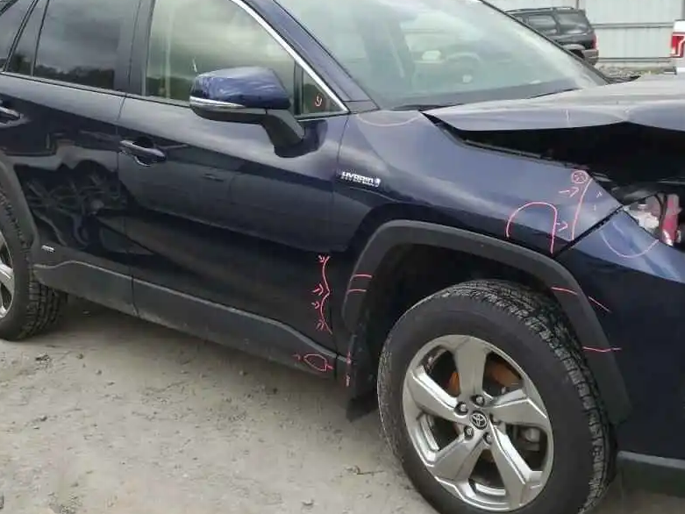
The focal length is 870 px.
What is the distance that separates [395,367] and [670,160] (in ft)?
3.58

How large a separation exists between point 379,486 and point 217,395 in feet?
3.56

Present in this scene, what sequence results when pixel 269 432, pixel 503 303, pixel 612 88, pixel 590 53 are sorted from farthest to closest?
1. pixel 590 53
2. pixel 269 432
3. pixel 612 88
4. pixel 503 303

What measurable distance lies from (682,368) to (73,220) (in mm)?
2772

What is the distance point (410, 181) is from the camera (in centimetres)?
271

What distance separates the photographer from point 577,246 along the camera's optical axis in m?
2.35

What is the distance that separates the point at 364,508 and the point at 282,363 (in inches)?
24.0

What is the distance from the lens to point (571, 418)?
7.95 feet

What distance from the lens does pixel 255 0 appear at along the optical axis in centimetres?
331

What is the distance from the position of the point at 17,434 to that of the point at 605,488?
2.42 meters

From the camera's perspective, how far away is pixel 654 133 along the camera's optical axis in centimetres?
243

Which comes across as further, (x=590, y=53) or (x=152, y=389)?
(x=590, y=53)

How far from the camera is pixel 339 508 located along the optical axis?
3.07 m

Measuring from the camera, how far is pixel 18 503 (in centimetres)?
323

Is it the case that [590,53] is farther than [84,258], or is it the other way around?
[590,53]

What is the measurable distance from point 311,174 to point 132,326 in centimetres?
229

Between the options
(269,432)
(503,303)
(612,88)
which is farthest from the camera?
(269,432)

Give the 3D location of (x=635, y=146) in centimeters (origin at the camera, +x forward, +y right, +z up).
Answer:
(250, 87, 33)

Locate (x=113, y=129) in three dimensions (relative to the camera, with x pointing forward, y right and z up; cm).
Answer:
(369, -95, 53)

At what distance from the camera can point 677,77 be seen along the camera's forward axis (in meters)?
3.32

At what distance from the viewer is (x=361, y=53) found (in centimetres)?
326

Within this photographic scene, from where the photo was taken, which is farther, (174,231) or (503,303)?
(174,231)

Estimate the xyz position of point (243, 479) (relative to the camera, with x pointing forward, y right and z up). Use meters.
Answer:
(3.30, -0.36, -0.82)
